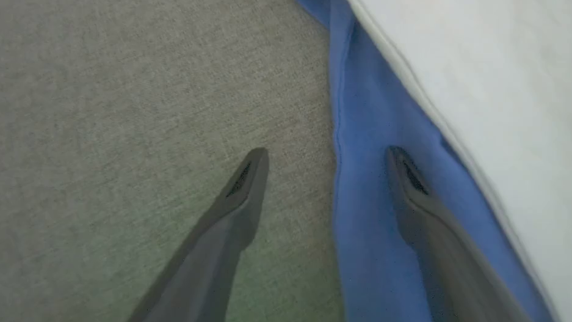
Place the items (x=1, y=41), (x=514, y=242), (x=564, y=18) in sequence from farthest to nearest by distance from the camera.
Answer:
1. (x=1, y=41)
2. (x=564, y=18)
3. (x=514, y=242)

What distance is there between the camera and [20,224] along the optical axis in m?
0.12

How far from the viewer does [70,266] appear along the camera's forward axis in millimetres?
119

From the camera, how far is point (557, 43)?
0.11 metres

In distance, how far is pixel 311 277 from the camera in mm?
111

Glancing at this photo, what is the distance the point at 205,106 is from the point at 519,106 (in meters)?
0.13

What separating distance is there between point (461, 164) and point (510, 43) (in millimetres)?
64

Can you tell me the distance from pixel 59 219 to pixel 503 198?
16.4 cm

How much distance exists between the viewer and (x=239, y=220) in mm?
88

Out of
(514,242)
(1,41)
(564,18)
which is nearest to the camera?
(514,242)

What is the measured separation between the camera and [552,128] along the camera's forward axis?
0.358 ft

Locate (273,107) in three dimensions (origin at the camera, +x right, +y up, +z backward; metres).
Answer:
(-0.005, 0.022, -0.121)

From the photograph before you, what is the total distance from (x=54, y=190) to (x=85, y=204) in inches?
0.59

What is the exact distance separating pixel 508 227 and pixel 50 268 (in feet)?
0.54

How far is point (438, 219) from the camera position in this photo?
3.01 inches

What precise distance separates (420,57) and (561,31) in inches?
2.77

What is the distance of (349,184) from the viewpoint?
0.11 metres

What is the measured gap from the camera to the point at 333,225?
10.7 centimetres

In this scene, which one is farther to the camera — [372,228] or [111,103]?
[111,103]

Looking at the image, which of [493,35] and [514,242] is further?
[493,35]

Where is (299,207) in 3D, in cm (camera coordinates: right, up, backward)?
(0.5, -1.7, -11.5)

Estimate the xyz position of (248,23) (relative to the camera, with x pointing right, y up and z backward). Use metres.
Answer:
(-0.016, 0.060, -0.129)
